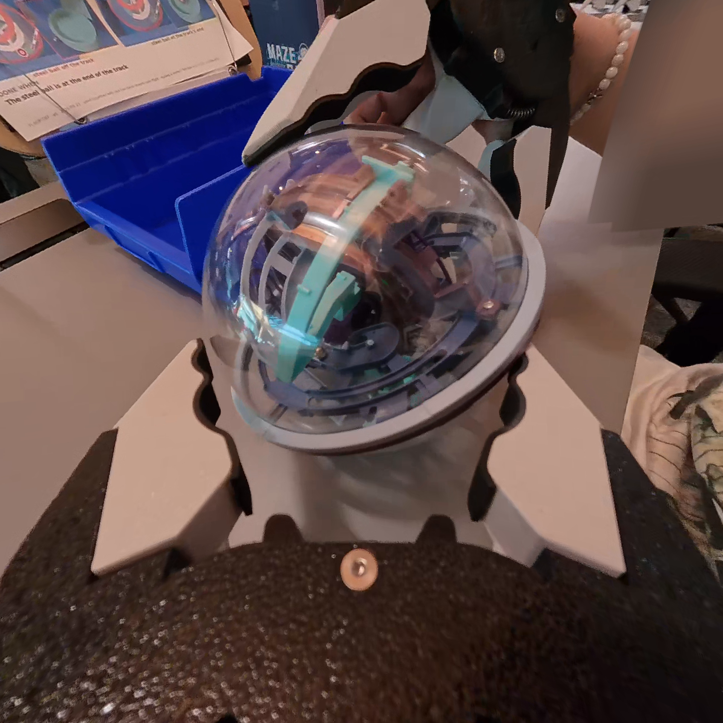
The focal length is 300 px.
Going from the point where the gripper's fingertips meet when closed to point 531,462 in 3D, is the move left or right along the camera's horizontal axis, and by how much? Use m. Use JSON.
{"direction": "right", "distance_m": 0.041}

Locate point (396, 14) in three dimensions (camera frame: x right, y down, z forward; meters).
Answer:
(0.015, -0.143, 0.125)

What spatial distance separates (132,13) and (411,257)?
47.0cm

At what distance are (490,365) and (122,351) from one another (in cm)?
29.4

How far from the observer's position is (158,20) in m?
0.332

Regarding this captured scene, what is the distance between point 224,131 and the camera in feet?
1.279

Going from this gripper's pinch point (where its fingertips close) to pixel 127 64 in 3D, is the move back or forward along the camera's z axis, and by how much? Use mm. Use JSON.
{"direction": "forward", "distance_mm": 164}

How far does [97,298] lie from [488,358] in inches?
14.55

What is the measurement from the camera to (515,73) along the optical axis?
145 mm

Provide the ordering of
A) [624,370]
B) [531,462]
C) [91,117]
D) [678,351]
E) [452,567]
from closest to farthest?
[452,567] → [531,462] → [624,370] → [91,117] → [678,351]

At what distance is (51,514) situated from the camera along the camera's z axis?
6.1cm

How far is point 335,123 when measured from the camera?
163mm

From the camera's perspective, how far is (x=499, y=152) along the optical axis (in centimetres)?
16.3

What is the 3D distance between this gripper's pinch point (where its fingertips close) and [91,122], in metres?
0.365

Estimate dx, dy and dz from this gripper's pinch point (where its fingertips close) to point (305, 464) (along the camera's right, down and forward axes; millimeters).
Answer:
(-36, 81, 44)

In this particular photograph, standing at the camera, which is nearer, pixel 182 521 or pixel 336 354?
pixel 182 521

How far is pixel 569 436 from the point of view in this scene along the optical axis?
8.0cm

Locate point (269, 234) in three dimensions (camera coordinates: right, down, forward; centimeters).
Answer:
(-3.3, -4.5, 10.8)

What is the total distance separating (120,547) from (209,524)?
1.5cm

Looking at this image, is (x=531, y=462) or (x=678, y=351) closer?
(x=531, y=462)

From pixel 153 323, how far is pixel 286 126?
9.12 inches

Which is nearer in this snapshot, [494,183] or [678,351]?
[494,183]

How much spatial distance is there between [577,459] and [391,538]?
128 mm

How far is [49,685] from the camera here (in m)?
0.042

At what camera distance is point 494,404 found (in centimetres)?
21.5

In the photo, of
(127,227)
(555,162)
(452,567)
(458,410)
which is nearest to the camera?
(452,567)

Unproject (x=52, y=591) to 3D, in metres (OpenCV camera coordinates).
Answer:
(-0.051, 0.038, 0.051)
